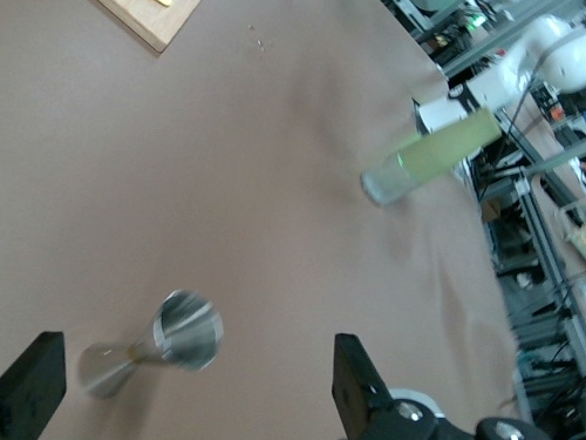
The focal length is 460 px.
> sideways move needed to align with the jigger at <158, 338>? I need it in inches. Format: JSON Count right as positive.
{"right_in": -1.4}
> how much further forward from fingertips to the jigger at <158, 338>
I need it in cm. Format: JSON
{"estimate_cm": 11.7}
